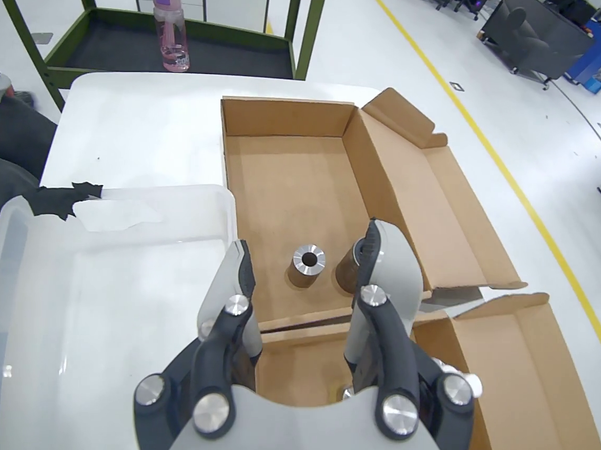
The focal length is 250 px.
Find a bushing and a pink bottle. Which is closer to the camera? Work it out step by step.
Bushing: pixel (307, 263), depth ≈ 30.4 cm
Pink bottle: pixel (171, 27), depth ≈ 62.8 cm
Compare the depths: 30.4 < 62.8
Closer to the camera: bushing
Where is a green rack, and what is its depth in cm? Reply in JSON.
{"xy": [145, 58], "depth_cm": 71.4}
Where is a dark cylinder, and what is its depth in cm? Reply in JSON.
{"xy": [348, 274], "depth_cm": 30.0}
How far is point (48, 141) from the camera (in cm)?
46.0
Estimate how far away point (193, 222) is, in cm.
29.2
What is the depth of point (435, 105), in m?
1.823
